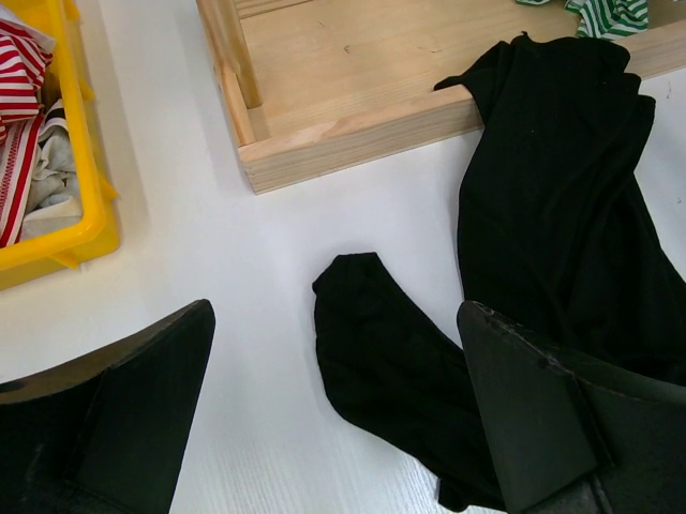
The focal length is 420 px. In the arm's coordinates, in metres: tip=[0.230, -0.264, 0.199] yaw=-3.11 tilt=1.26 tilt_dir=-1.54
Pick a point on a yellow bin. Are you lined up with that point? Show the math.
Yellow bin: at (29, 259)
Going straight down, the gripper lands at: (343, 377)
Offset right in the image ≈ -0.236 m
Offset up in the image ≈ 0.079 m
Image right, in the arm's axes = (cos(yaw), sin(yaw)) = (cos(-3.11), sin(-3.11)) = (-1.000, -0.032)
Image up, in the arm's axes = (-sin(yaw), cos(yaw)) = (0.032, -1.000)
Move = offset right * image right + offset up * image up = -0.236 * (-1.000, -0.032) + 0.079 * (0.032, -1.000) = (0.239, -0.071) m
Goal = tip + move = (0.230, -0.264) + (0.239, -0.071) = (0.469, -0.335) m
Distance to move = sqrt(0.239^2 + (-0.071)^2) = 0.249 m
Lined up (within 0.02 m)? 0.249 >= 0.02, so no
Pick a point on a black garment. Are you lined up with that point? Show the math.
Black garment: at (561, 254)
Going straight down, the gripper lands at: (343, 377)
Offset right in the image ≈ 0.176 m
Offset up in the image ≈ 0.097 m
Image right, in the arm's axes = (cos(yaw), sin(yaw)) = (cos(-3.11), sin(-3.11)) = (-1.000, -0.032)
Image up, in the arm's axes = (-sin(yaw), cos(yaw)) = (0.032, -1.000)
Move = offset right * image right + offset up * image up = 0.176 * (-1.000, -0.032) + 0.097 * (0.032, -1.000) = (-0.173, -0.103) m
Goal = tip + move = (0.230, -0.264) + (-0.173, -0.103) = (0.057, -0.367) m
Distance to move = sqrt((-0.173)^2 + (-0.103)^2) = 0.201 m
Lined up (within 0.02 m)? 0.201 >= 0.02, so no
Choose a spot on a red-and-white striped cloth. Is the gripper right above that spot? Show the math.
Red-and-white striped cloth: at (25, 61)
Going straight down, the gripper lands at: (343, 377)
Offset right in the image ≈ -0.249 m
Offset up in the image ≈ 0.226 m
Image right, in the arm's axes = (cos(yaw), sin(yaw)) = (cos(-3.11), sin(-3.11)) = (-1.000, -0.032)
Image up, in the arm's axes = (-sin(yaw), cos(yaw)) = (0.032, -1.000)
Move = offset right * image right + offset up * image up = -0.249 * (-1.000, -0.032) + 0.226 * (0.032, -1.000) = (0.256, -0.218) m
Goal = tip + move = (0.230, -0.264) + (0.256, -0.218) = (0.486, -0.482) m
Distance to move = sqrt(0.256^2 + (-0.218)^2) = 0.336 m
Lined up (within 0.02 m)? 0.336 >= 0.02, so no
